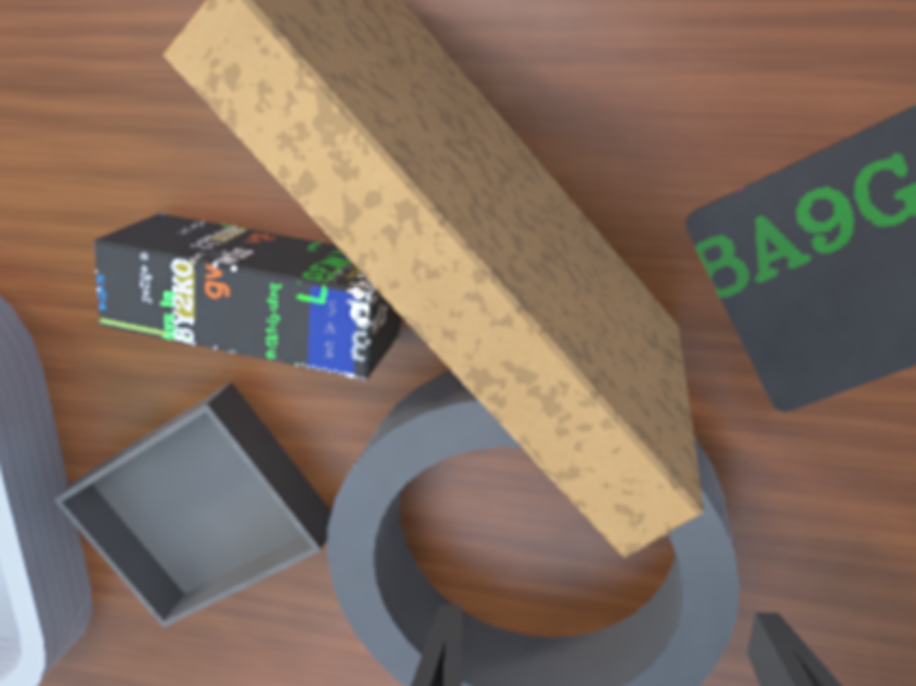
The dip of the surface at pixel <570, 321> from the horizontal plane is 90 deg.
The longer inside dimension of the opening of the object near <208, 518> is 6.1 centimetres.
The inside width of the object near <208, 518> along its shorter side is 4.7 centimetres.
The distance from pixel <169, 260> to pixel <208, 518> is 9.4 centimetres.
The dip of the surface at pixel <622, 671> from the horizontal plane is 89 deg.
